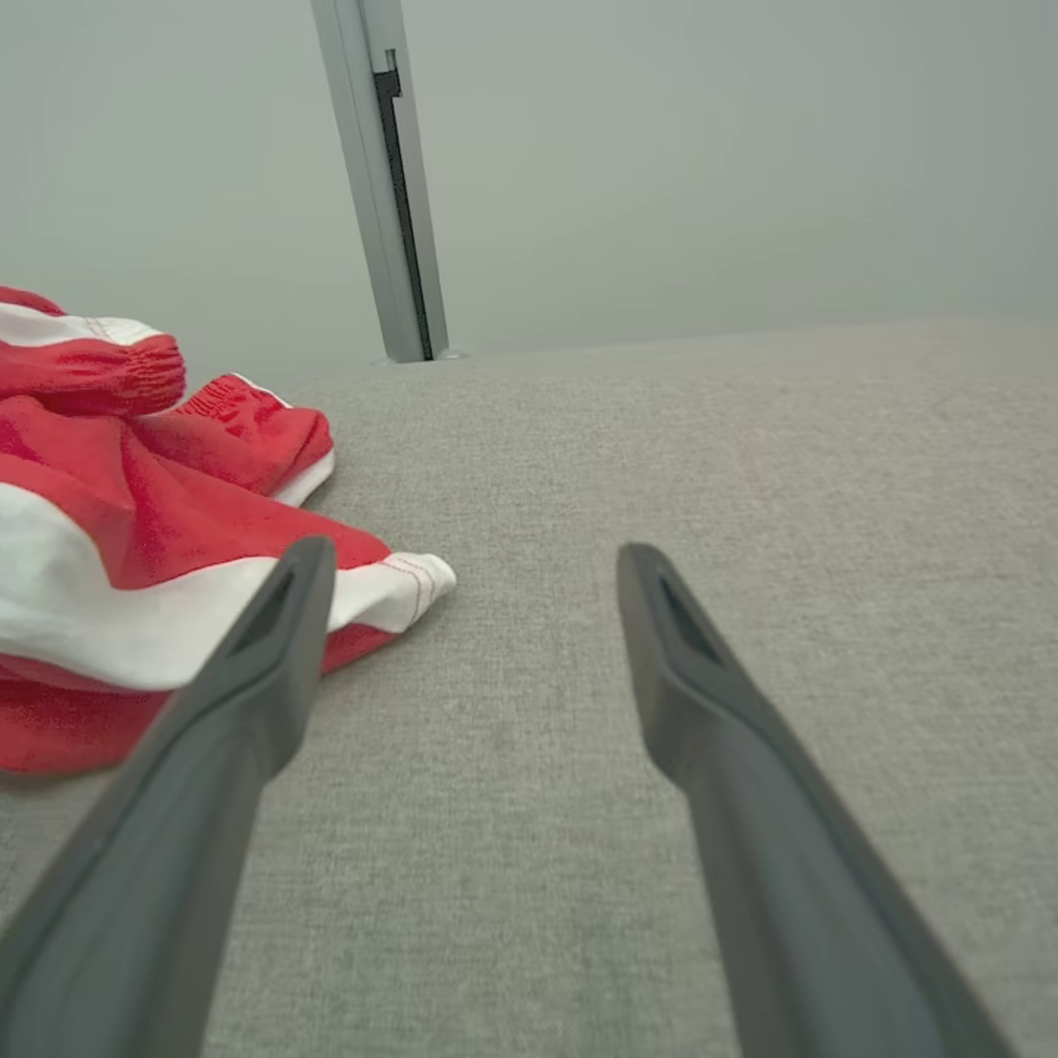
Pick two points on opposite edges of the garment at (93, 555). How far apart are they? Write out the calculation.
Actual size ≈ 12.3 cm
Opposite edges: (84, 317), (102, 766)
Apparent size = sqrt((102 - 84)^2 + (766 - 317)^2) = 449 px
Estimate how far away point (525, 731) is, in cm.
18.7
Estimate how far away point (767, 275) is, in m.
0.630
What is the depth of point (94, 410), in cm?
18.8
